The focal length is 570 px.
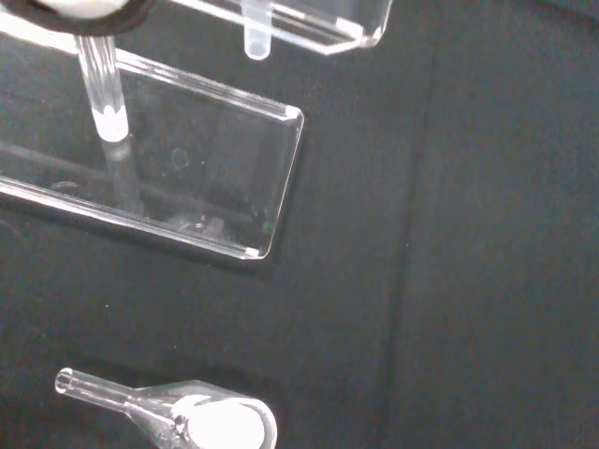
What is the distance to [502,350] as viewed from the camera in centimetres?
33.1

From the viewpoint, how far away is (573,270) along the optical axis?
1.175 ft

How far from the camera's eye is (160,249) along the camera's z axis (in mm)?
305

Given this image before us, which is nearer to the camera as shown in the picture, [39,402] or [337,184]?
[39,402]

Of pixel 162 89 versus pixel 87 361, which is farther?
pixel 162 89

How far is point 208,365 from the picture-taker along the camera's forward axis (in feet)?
0.96

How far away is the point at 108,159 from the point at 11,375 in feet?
0.39

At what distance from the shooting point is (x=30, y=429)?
267 millimetres

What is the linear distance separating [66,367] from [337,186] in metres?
0.17

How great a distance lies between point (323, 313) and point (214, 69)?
160mm

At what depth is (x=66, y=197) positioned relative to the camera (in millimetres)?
302

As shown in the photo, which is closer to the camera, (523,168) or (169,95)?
(169,95)

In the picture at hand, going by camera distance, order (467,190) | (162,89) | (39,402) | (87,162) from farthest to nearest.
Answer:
(467,190) → (162,89) → (87,162) → (39,402)

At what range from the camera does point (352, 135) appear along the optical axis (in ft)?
1.16

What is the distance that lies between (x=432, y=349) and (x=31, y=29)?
29.0 cm

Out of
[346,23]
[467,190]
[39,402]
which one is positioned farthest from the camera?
[467,190]

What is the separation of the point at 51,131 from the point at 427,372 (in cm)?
24.3

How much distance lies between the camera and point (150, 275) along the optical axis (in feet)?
0.98

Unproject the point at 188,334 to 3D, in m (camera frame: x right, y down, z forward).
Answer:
(-0.058, 0.056, 0.295)

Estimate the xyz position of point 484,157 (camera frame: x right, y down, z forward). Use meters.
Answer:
(0.117, -0.044, 0.369)

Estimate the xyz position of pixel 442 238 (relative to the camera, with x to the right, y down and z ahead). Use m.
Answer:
(0.084, 0.008, 0.345)

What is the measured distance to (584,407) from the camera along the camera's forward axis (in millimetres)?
332

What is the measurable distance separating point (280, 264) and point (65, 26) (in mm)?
166
